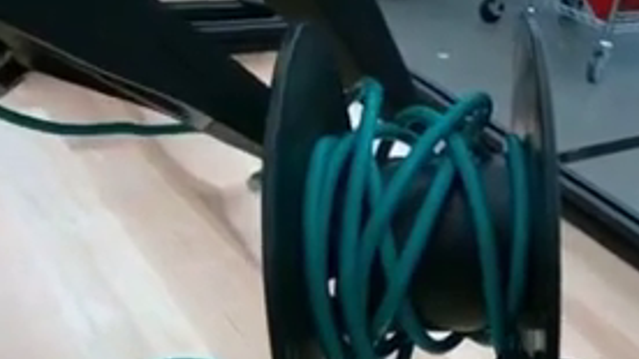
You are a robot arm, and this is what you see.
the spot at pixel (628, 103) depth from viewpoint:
2.766 m
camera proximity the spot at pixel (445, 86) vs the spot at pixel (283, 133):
The spot at pixel (283, 133)
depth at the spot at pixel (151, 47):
0.138 m
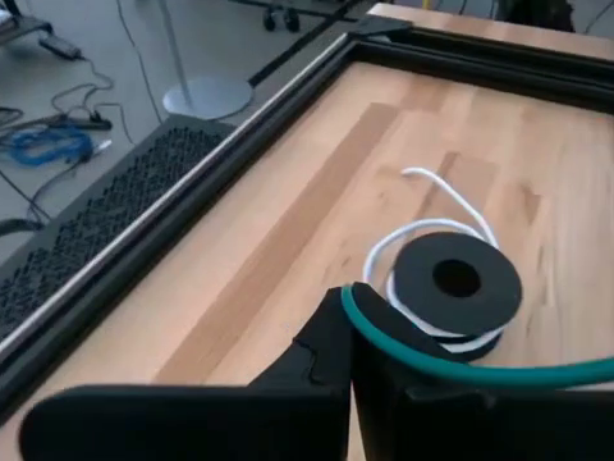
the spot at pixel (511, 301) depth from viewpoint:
0.212 m
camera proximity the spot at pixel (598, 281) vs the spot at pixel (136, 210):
The spot at pixel (598, 281)
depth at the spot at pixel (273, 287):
0.263 m
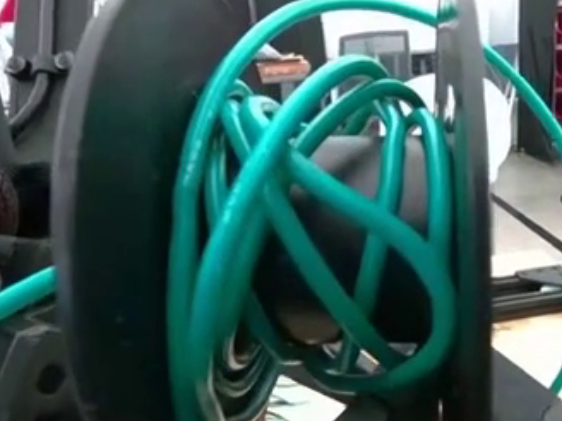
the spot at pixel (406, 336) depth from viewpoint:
0.089 m
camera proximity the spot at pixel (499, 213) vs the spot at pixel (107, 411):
The spot at pixel (107, 411)
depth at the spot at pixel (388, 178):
0.084 m
